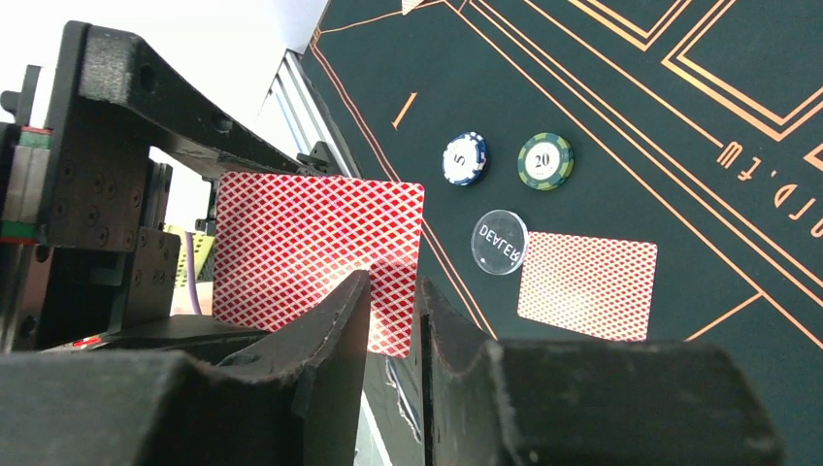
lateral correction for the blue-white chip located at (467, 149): Right
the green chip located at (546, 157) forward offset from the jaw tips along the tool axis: 0.145 meters
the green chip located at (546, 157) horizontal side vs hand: Right
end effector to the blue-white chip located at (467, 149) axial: 0.186 meters
